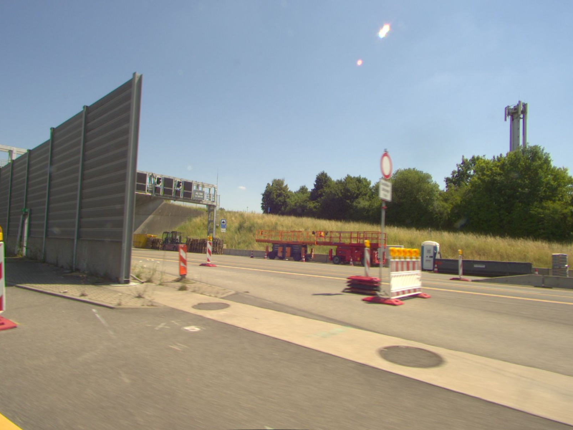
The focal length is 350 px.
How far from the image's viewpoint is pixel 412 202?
5659cm

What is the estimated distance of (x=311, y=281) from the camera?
1278cm

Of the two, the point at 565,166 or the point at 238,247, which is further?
the point at 565,166

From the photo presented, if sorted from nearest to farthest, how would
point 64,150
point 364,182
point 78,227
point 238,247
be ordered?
1. point 78,227
2. point 64,150
3. point 238,247
4. point 364,182

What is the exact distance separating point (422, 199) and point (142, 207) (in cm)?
4711

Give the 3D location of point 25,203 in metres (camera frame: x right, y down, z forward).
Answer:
(-13.94, -0.60, 18.06)

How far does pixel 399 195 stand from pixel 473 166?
1226 centimetres

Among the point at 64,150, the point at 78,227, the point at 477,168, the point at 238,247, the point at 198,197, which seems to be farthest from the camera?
the point at 477,168

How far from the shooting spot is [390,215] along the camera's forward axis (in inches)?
2344

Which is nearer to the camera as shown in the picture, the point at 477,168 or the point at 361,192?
the point at 477,168

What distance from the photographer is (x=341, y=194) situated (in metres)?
67.3

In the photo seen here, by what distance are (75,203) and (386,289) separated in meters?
11.6

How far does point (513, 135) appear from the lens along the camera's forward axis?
63.2m

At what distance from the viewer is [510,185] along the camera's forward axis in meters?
44.0

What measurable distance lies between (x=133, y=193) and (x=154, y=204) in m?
56.3

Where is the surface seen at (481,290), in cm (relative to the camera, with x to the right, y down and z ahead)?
(697, 262, 1293)

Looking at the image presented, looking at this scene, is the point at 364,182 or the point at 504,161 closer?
the point at 504,161

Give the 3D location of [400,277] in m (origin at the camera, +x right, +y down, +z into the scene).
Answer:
(2.83, 1.51, 8.89)

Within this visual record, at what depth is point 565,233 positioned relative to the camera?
40.0 metres

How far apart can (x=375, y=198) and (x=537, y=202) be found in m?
25.3

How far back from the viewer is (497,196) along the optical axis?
45.8 m

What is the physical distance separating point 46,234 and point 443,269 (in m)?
24.3

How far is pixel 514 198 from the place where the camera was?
149ft
